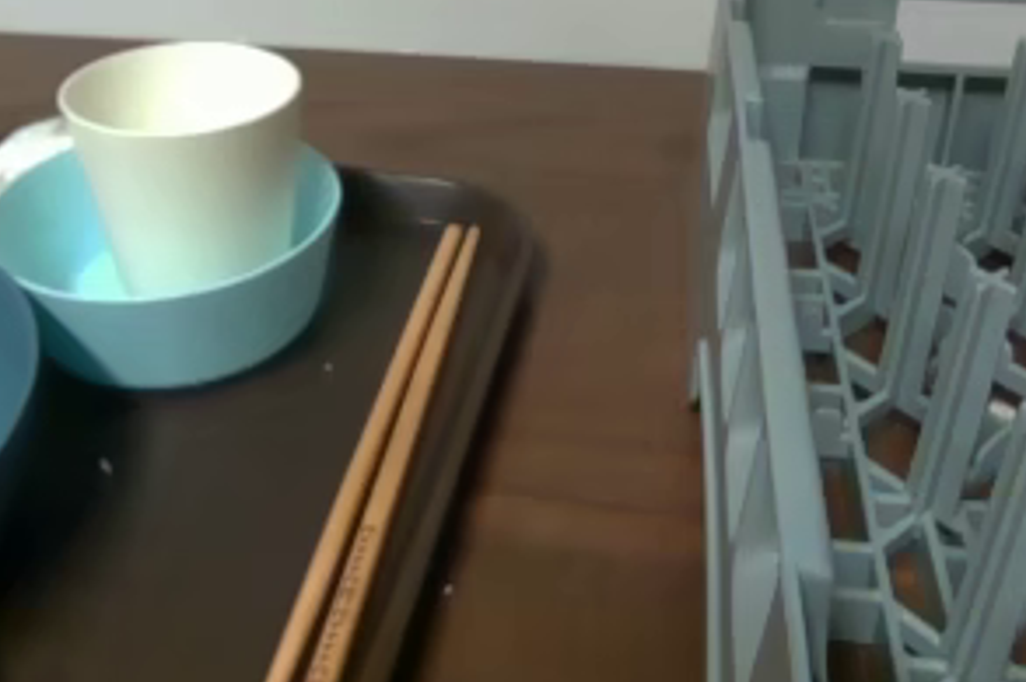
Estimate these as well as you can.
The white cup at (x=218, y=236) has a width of 6cm.
